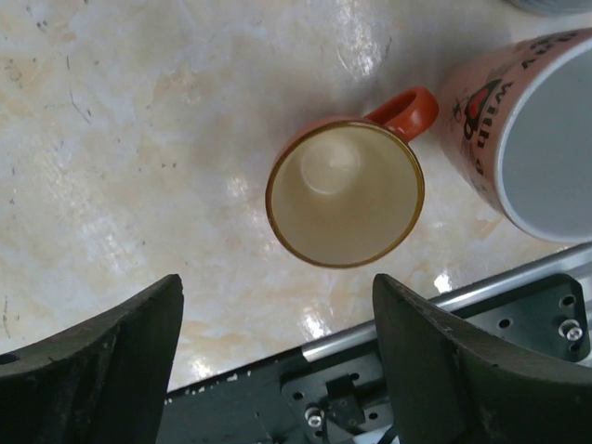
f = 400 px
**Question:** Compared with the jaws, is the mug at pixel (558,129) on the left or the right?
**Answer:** Right

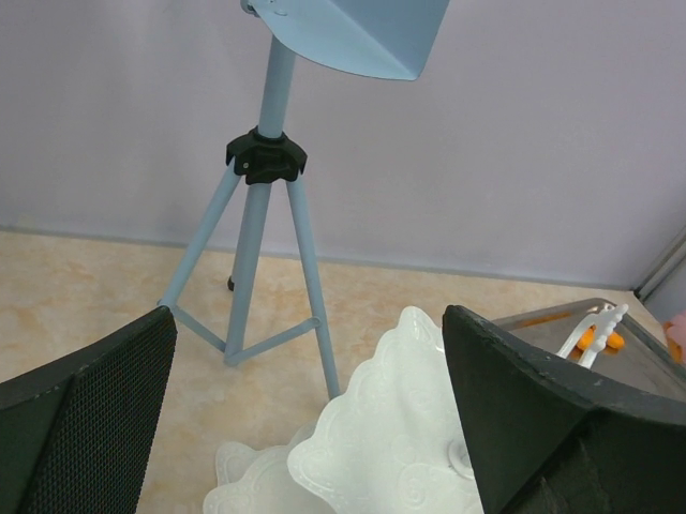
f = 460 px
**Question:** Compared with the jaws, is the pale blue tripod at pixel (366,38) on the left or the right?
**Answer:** Right

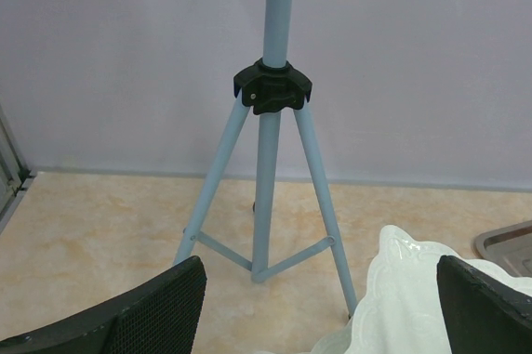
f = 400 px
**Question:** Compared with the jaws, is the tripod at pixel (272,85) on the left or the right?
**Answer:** Left

